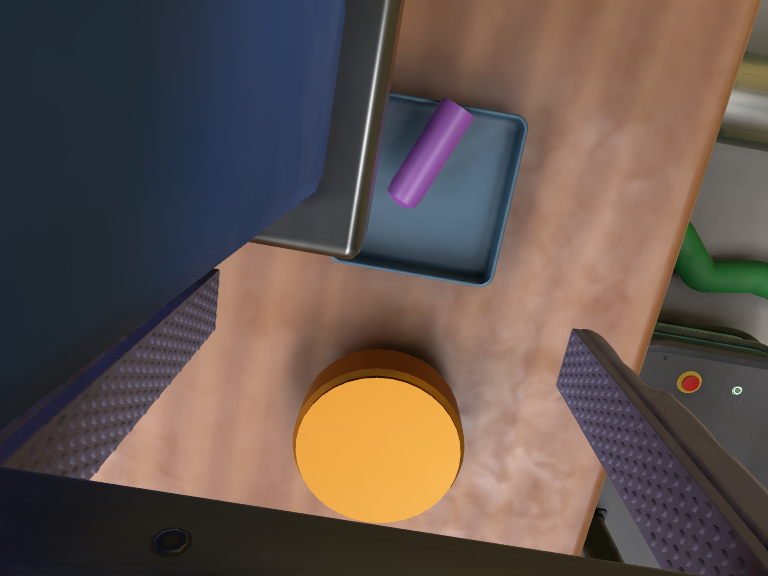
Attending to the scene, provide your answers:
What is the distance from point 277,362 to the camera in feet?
1.630

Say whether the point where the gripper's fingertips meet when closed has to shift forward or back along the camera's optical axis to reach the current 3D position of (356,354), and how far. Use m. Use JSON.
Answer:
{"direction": "forward", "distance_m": 0.252}

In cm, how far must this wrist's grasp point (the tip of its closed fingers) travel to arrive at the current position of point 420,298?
27.0

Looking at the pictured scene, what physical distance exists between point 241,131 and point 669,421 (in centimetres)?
12.6

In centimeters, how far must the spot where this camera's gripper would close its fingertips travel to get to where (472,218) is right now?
25.9

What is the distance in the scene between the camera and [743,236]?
1.306m

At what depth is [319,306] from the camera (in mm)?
481

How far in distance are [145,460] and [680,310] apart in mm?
1258

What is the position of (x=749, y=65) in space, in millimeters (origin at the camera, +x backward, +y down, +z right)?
(-1019, -402, 660)

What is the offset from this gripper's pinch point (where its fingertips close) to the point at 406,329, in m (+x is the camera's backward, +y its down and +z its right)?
(-0.276, 0.021, 0.016)

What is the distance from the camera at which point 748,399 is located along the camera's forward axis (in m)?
1.127

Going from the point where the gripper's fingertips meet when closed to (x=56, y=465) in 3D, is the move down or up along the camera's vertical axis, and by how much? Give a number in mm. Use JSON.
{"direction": "down", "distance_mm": 19}

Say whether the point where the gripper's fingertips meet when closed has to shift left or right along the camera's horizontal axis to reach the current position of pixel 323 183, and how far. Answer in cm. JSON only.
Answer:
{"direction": "left", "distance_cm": 2.2}

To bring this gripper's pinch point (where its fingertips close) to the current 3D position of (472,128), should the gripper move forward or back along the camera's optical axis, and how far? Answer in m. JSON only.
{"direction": "forward", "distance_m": 0.221}

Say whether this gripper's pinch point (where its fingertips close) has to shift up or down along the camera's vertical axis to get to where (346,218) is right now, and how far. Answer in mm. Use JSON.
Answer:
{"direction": "up", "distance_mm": 37}

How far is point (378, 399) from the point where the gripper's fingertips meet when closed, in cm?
22.8

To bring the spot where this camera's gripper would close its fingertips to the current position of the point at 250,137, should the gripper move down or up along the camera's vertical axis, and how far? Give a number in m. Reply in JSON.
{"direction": "up", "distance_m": 0.037}

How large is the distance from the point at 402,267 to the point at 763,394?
40.55 inches

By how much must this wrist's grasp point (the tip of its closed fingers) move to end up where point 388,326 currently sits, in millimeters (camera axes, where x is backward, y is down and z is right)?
(-276, 18, 1)

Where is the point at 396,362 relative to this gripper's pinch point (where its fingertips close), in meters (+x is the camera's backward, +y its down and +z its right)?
(-0.233, 0.043, 0.007)
